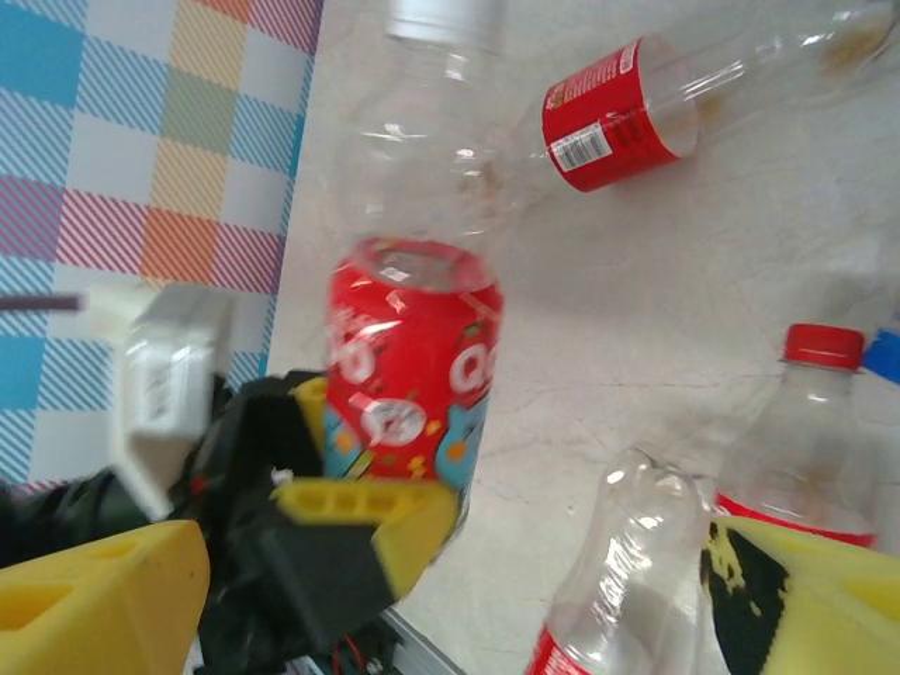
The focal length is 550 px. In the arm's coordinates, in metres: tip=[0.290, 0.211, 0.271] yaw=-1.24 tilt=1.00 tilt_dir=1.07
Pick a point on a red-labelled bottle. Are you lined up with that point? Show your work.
Red-labelled bottle: pixel (802, 471)
Spot straight below the gripper: (822, 485)
Offset right in the image ≈ -0.010 m
Offset up in the image ≈ 0.005 m
Image right, in the arm's axes = (cos(yaw), sin(yaw)) = (cos(-1.24), sin(-1.24)) = (0.325, -0.946)
Image up, in the arm's axes = (-sin(yaw), cos(yaw)) = (0.946, 0.325)
Move = offset right × image right + offset up × image up = -0.010 × (0.325, -0.946) + 0.005 × (0.946, 0.325) = (0.001, 0.011) m
Target = tip + move = (0.290, 0.211) + (0.001, 0.011) = (0.291, 0.222) m
Length of the move = √(0.001² + 0.011²) = 0.011 m
Lined up (within 0.02 m)? 0.011 < 0.02, so yes
